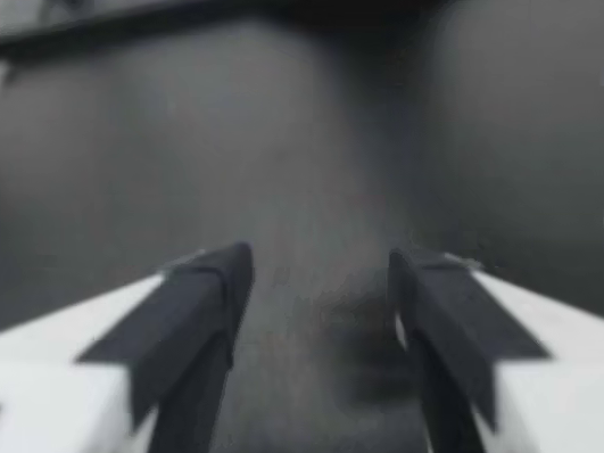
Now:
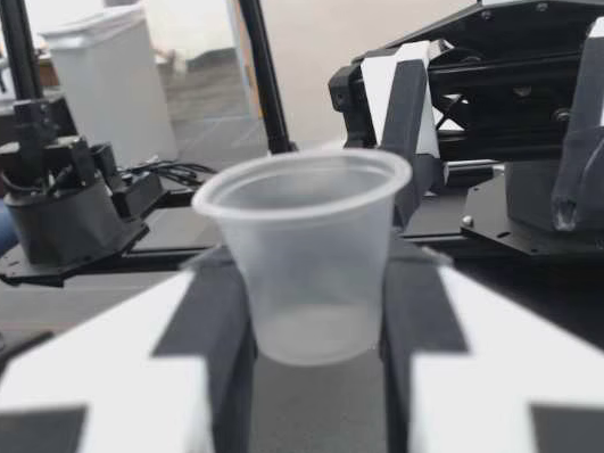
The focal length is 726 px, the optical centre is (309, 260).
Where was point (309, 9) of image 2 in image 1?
out of view
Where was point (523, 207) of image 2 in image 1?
out of view
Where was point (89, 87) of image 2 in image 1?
out of view
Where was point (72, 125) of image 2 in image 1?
out of view
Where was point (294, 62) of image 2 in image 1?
out of view
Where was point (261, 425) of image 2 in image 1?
[73, 199]
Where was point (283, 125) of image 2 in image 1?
out of view
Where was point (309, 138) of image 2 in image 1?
out of view
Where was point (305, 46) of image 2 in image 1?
out of view
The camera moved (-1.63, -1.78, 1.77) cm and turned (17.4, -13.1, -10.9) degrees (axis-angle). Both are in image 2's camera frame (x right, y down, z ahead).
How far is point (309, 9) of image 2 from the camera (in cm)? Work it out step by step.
Same point in image 1: out of view, so can't triangulate
Depth by eye ≈ 77.1 cm
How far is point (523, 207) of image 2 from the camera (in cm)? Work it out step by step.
Same point in image 1: out of view, so can't triangulate
Depth by eye ≈ 58.0 cm
